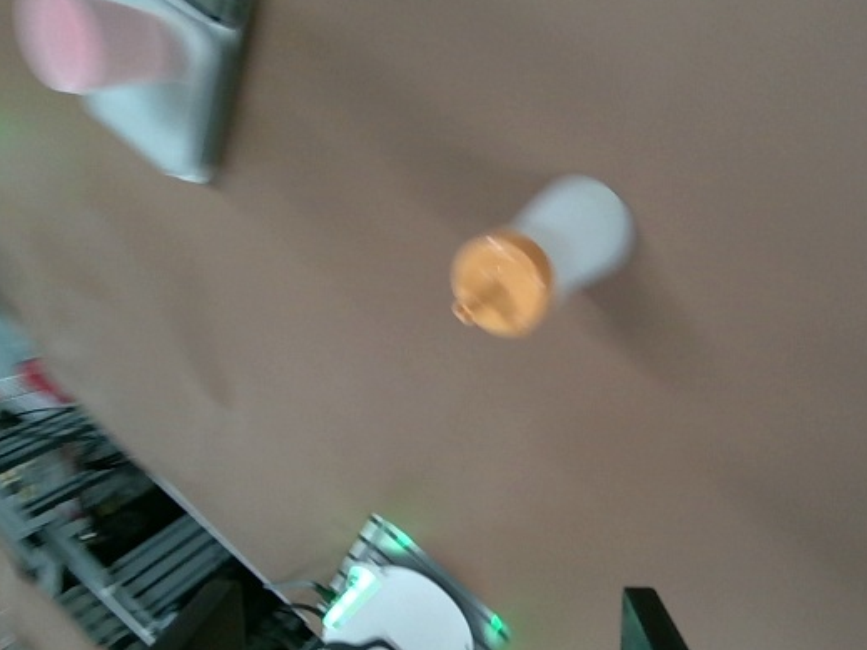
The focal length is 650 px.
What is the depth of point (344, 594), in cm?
69.6
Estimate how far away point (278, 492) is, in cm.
78.9
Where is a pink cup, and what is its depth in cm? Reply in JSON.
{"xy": [84, 44], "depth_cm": 49.0}
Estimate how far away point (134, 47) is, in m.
0.519
